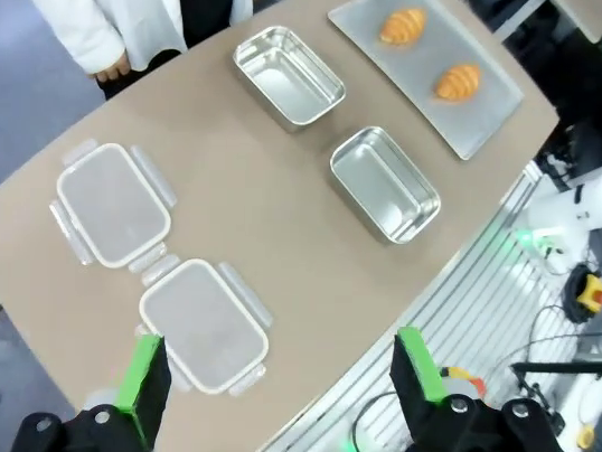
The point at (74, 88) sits 60.1 in from the camera.
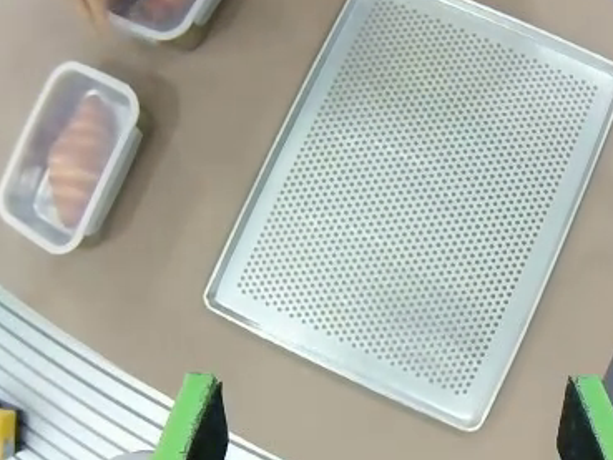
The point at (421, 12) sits 24.0 in from the camera.
